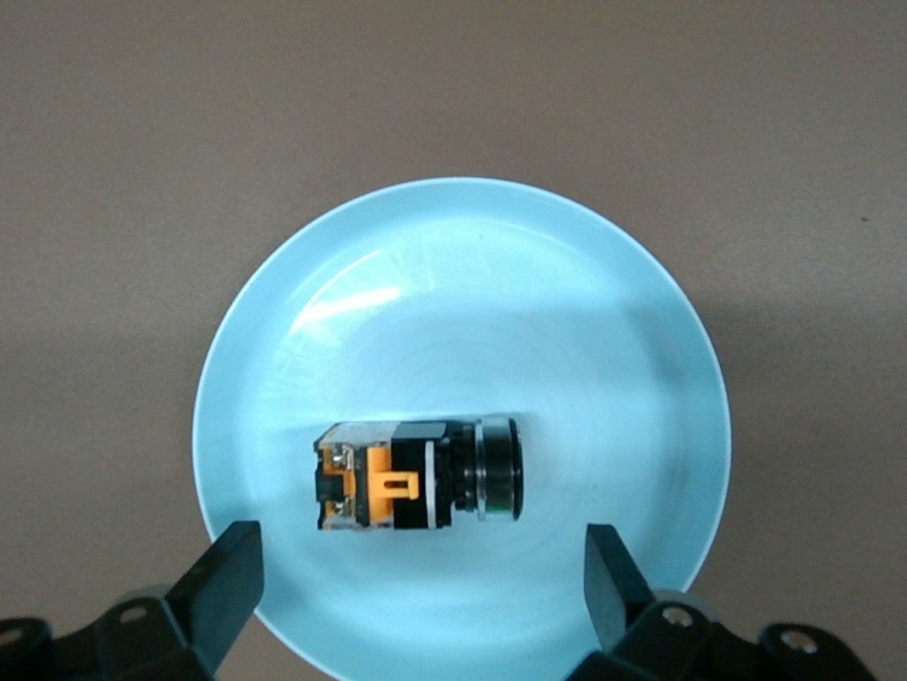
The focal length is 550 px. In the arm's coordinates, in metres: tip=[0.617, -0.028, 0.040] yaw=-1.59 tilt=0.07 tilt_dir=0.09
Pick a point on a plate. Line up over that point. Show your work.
Plate: at (468, 314)
Spot straight below the gripper: (432, 507)
Offset right in the image ≈ 0.015 m
Offset up in the image ≈ 0.073 m
Image right, in the arm's axes = (cos(yaw), sin(yaw)) = (cos(-1.59), sin(-1.59)) = (-0.019, -1.000)
Image up, in the arm's axes = (-sin(yaw), cos(yaw)) = (1.000, -0.019)
Move = offset right · image right + offset up · image up = 0.015 · (-0.019, -1.000) + 0.073 · (1.000, -0.019) = (0.073, -0.016) m
Target = tip + move = (0.617, -0.028) + (0.073, -0.016) = (0.690, -0.044) m
Distance to move = √(0.073² + (-0.016)²) = 0.075 m
Already lined up (within 0.02 m)? 0.075 ≥ 0.02, so no
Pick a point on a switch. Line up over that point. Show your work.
Switch: at (411, 480)
Spot straight below the gripper: (432, 507)
Offset right in the image ≈ -0.004 m
Offset up in the image ≈ 0.021 m
Image right, in the arm's axes = (cos(yaw), sin(yaw)) = (cos(-1.59), sin(-1.59)) = (-0.019, -1.000)
Image up, in the arm's axes = (-sin(yaw), cos(yaw)) = (1.000, -0.019)
Move = offset right · image right + offset up · image up = -0.004 · (-0.019, -1.000) + 0.021 · (1.000, -0.019) = (0.021, 0.004) m
Target = tip + move = (0.617, -0.028) + (0.021, 0.004) = (0.638, -0.024) m
Distance to move = √(0.021² + 0.004²) = 0.021 m
Already lined up (within 0.02 m)? 0.021 ≥ 0.02, so no
